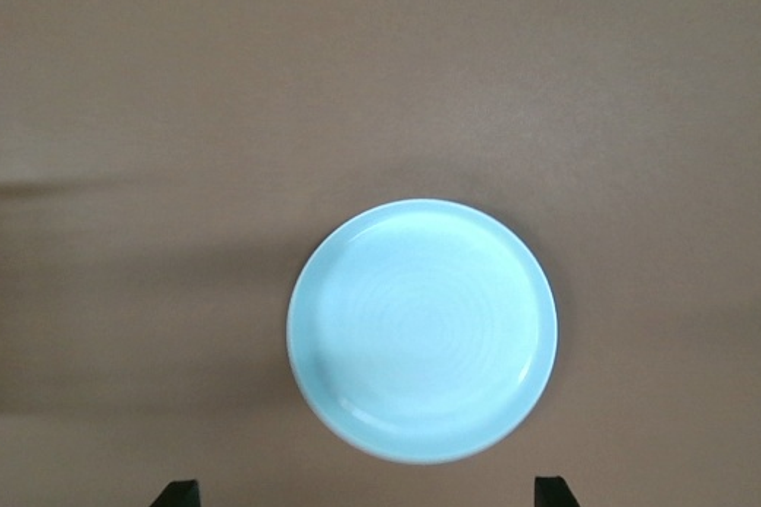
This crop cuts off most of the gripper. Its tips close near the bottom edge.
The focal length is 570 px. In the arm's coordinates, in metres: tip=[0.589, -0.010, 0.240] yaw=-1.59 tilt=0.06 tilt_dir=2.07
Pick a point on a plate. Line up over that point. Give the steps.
Plate: pixel (422, 316)
Where the gripper would land: (403, 318)
Gap right in the image ≈ 0.013 m
Gap up in the image ≈ 0.002 m
Image right, in the arm's axes = (cos(yaw), sin(yaw)) = (cos(-1.59), sin(-1.59)) = (-0.019, -1.000)
Image up, in the arm's axes = (-sin(yaw), cos(yaw)) = (1.000, -0.019)
Move = gap right · image right + gap up · image up = 0.013 · (-0.019, -1.000) + 0.002 · (1.000, -0.019) = (0.002, -0.013) m
New position = tip + move = (0.589, -0.010) + (0.002, -0.013) = (0.591, -0.023) m
Length of the move = √(0.002² + (-0.013)²) = 0.013 m
Lined up before moving (within 0.02 m)? 0.013 < 0.02, so yes
